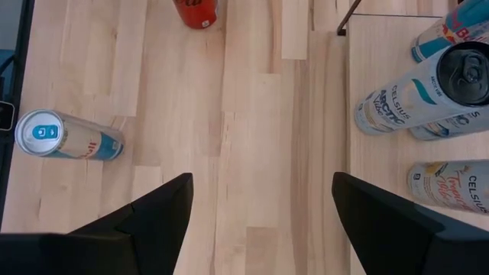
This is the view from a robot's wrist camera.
Q: If the wrist camera were rolled a full turn about its viewing axis before the shot, which side of the pale can located at x=447, y=183 would the red can located at x=194, y=11 appear on, left or right?
A: left
Q: To shift a zoomed-in viewing window from the blue-topped can located at x=462, y=27 over to the red can located at x=194, y=11, would the window move left or right?
A: left
Q: If you stood in front of the camera facing into its lens, which hand would be on the side of the pale can located at x=447, y=183: left or right?
A: left
Q: After a horizontal flip of this frame, like a selfie preview, where would the blue-topped can located at x=462, y=27 appear: left or right?
A: left
